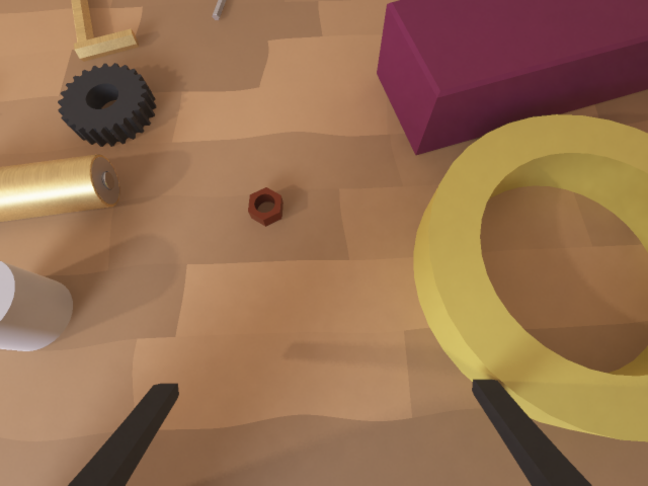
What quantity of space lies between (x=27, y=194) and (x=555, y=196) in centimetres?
20.8

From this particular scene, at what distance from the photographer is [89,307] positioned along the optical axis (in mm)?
140

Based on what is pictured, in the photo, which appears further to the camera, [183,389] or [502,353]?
[183,389]

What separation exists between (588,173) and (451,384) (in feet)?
0.32

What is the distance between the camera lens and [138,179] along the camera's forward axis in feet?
0.52

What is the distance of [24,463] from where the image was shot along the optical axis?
12.2 centimetres

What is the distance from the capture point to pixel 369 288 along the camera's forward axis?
0.461ft

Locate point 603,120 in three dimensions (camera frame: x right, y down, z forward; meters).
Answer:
(0.105, -0.046, 0.137)

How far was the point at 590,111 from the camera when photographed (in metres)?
0.17

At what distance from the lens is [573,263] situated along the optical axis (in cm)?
14.3

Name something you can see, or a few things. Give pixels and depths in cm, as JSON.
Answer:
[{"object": "nut", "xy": [262, 198], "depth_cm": 15.1}, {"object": "hex key", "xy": [100, 45], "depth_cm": 17.9}, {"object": "battery", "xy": [57, 187], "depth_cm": 13.7}, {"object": "gear", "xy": [101, 93], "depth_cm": 16.9}, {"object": "block", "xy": [505, 62], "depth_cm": 13.0}, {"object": "cap", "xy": [31, 309], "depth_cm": 12.0}]

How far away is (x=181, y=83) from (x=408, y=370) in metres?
0.17

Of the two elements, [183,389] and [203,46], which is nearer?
[183,389]

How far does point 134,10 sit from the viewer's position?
0.20m

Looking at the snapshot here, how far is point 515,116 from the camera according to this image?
0.16 metres

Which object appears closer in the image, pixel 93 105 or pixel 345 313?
pixel 345 313

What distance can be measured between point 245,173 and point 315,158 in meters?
0.03

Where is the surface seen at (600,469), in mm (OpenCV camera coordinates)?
(89, 73, 118)
